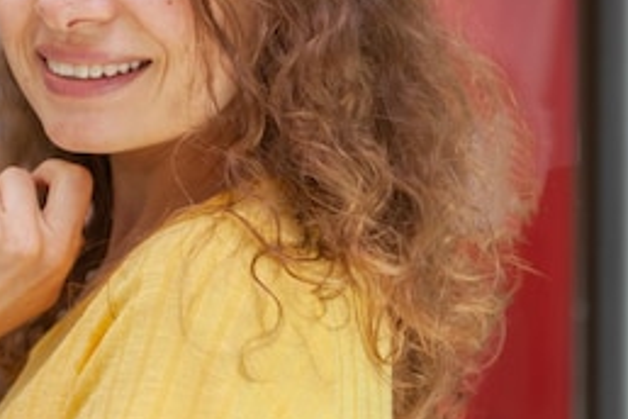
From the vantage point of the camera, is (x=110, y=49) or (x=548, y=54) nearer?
(x=110, y=49)

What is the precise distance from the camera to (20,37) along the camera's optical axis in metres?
1.02

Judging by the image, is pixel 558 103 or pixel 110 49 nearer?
pixel 110 49

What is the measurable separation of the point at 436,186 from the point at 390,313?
0.40 ft

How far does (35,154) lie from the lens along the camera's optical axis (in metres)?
1.34

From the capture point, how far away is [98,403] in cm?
88

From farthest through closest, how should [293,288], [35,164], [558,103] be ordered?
[558,103] → [35,164] → [293,288]

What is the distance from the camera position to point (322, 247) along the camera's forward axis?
3.14ft

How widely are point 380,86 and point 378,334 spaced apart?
0.19m

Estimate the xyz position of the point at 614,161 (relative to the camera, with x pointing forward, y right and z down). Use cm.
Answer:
(278, 55, -9)

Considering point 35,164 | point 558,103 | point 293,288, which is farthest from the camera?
point 558,103

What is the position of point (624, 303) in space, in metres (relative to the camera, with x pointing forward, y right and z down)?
(2.77, 0.56, 0.17)

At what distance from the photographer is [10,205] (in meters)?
1.01

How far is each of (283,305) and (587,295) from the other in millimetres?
1995

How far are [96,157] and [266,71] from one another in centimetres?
29

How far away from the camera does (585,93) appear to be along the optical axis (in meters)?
2.83

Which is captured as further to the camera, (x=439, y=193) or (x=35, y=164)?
(x=35, y=164)

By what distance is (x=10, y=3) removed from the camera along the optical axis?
1.02m

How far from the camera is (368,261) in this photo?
0.97 metres

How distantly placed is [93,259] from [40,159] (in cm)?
12

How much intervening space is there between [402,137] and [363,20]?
3.4 inches

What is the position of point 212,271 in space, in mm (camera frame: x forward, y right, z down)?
(900, -60, 37)

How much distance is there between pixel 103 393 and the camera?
2.89 feet
